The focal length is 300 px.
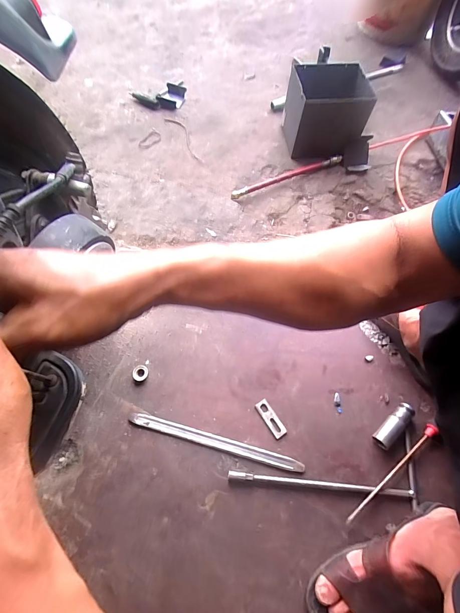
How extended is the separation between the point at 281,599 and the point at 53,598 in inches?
17.73

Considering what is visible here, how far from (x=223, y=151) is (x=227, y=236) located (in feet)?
1.026

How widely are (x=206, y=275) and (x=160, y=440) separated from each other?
0.388 m

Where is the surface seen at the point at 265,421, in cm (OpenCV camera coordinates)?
(5.9, 19.0, 49.3)

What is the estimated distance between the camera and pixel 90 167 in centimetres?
76.9

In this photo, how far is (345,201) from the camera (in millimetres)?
761

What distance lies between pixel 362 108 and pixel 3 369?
860 millimetres

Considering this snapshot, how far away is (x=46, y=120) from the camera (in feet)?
1.165

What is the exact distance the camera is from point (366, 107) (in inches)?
27.69

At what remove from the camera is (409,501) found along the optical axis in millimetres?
448

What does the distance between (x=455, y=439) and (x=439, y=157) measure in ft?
2.555

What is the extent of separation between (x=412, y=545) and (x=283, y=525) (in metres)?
0.166

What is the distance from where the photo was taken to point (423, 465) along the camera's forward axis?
1.577 feet

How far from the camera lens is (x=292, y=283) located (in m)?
0.222

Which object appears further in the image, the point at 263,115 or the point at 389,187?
the point at 263,115

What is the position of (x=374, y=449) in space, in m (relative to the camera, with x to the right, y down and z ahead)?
(0.230, 0.229, 0.478)

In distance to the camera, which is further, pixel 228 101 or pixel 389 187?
pixel 228 101

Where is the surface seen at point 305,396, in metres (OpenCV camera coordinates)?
(0.131, 0.155, 0.516)

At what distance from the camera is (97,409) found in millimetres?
507

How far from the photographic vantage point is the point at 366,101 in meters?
0.679

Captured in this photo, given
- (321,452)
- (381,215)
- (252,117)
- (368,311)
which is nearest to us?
(368,311)

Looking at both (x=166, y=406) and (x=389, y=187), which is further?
(x=389, y=187)

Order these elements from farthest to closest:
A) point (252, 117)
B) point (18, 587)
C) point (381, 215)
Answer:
point (252, 117)
point (381, 215)
point (18, 587)
